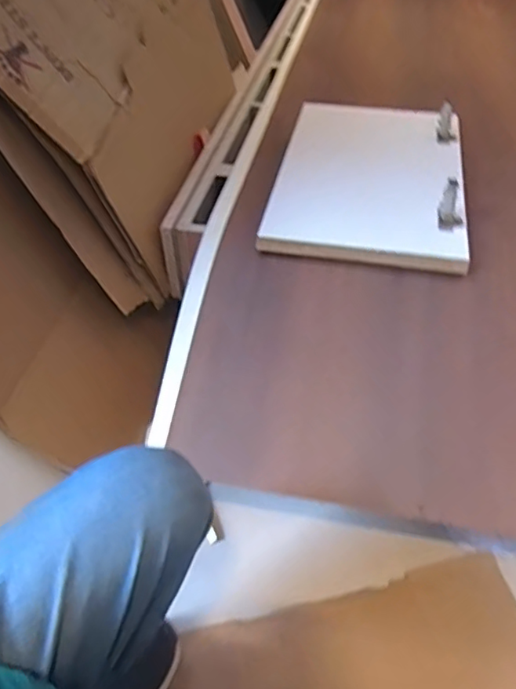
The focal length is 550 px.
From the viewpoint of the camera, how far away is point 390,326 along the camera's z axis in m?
0.78

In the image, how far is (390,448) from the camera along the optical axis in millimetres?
751

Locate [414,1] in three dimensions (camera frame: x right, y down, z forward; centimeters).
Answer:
(47.4, -103.6, 166.4)

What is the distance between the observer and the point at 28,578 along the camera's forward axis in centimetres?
38.7

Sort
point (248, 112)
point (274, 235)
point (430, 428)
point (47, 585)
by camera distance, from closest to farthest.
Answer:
point (47, 585) < point (430, 428) < point (274, 235) < point (248, 112)

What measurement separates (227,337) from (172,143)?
39.2 cm

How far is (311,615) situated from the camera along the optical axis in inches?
30.61

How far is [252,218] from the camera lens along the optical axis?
92.2 centimetres

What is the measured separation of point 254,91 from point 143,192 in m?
0.52

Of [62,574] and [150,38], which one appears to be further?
[150,38]

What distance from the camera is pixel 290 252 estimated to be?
858 mm

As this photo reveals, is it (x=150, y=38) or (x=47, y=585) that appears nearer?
(x=47, y=585)

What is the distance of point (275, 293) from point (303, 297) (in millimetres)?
43

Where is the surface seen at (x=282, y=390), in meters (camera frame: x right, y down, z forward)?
(0.034, 0.063, 0.756)

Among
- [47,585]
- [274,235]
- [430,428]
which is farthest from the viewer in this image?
[274,235]

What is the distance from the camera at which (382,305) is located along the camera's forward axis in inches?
31.33

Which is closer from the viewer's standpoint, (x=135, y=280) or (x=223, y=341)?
(x=223, y=341)

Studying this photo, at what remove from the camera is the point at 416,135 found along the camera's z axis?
1.06m

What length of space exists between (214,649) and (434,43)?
1.55 m

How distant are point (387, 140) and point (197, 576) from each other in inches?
33.11

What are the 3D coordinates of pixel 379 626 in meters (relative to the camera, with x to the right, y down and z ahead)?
(0.168, 0.390, 0.761)

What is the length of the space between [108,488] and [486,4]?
1.88 meters

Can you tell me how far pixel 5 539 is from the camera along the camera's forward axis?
41.0 cm
